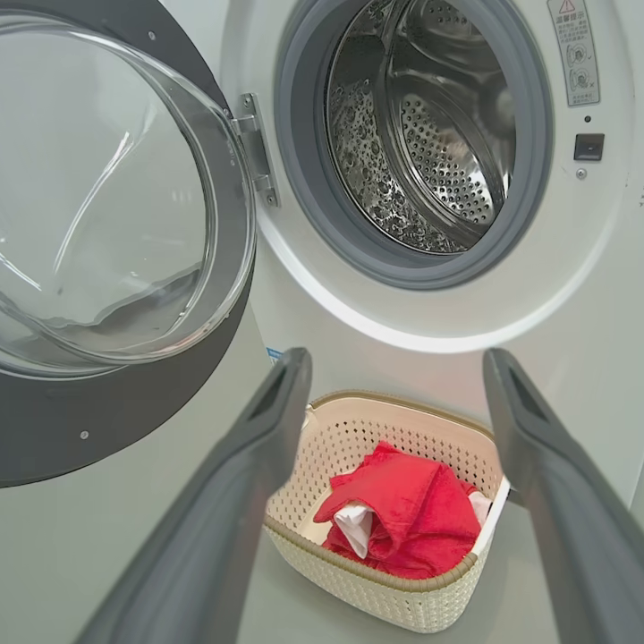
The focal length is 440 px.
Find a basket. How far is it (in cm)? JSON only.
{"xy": [354, 419], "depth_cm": 61.4}
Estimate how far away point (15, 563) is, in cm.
61.1
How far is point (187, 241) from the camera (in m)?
0.448
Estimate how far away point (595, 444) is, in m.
0.470
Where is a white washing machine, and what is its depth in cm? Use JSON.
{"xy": [203, 144], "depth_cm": 44.3}
